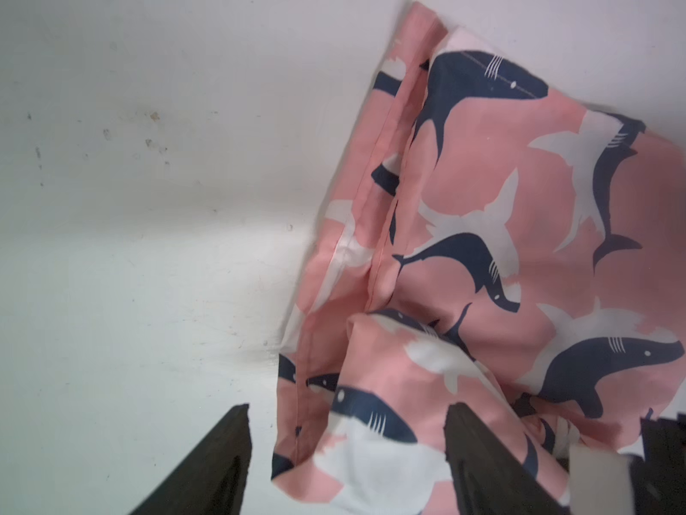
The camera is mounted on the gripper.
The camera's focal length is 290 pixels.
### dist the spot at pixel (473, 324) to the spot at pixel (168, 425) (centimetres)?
22 centimetres.

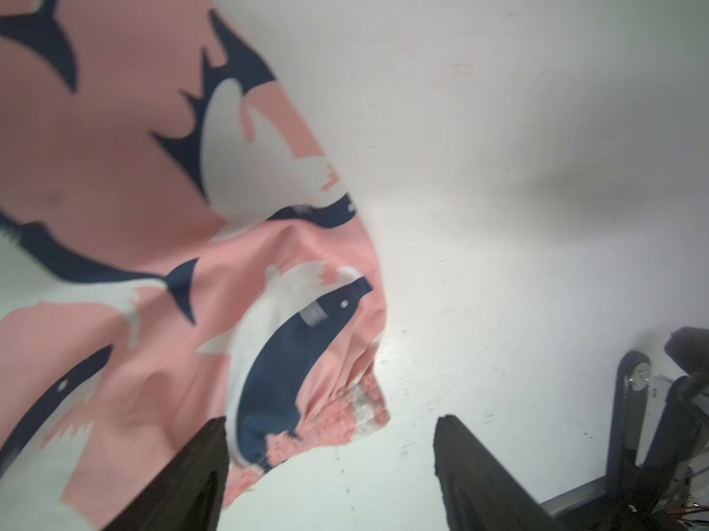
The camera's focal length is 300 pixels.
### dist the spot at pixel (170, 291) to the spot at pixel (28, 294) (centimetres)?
7 centimetres.

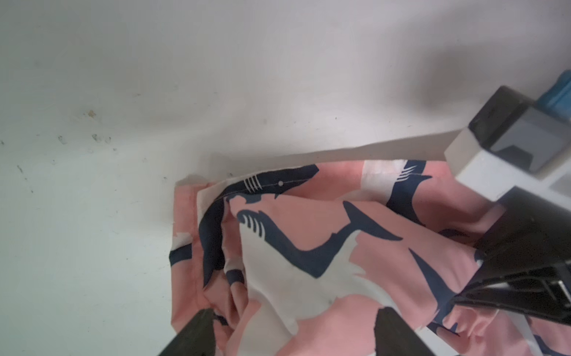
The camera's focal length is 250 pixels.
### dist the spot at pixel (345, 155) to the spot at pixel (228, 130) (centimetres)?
9 centimetres.

